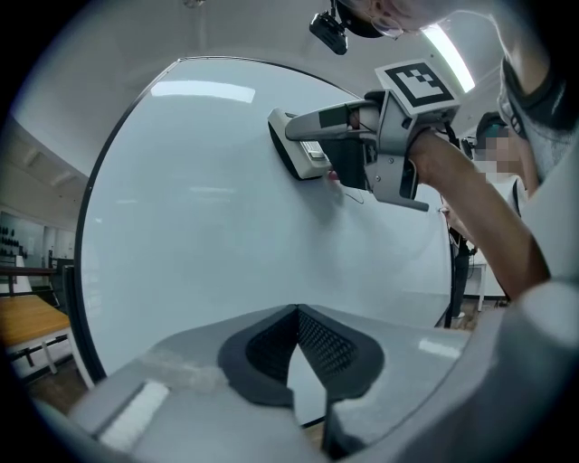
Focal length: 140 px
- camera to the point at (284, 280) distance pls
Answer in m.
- 0.161 m
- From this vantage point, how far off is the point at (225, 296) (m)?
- 0.136 m
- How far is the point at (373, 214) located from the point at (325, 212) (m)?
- 0.117 m
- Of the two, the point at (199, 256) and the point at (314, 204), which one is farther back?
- the point at (314, 204)
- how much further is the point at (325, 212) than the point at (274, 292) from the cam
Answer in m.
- 0.047 m
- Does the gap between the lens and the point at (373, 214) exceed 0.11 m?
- yes
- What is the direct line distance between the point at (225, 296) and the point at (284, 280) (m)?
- 0.071 m
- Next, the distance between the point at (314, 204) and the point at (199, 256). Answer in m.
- 0.165 m
